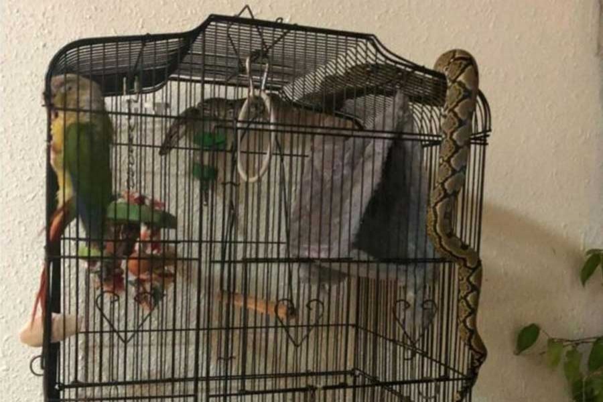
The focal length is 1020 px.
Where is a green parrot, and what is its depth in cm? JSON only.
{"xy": [78, 160], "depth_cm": 102.8}
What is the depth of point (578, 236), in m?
1.430
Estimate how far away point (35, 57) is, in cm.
116.2
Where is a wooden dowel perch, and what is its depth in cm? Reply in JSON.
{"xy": [258, 305], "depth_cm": 112.2}
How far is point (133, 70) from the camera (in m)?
1.092
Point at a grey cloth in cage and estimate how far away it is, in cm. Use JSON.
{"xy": [365, 206], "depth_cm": 109.4}
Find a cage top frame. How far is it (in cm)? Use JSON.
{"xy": [193, 47], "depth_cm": 111.2}
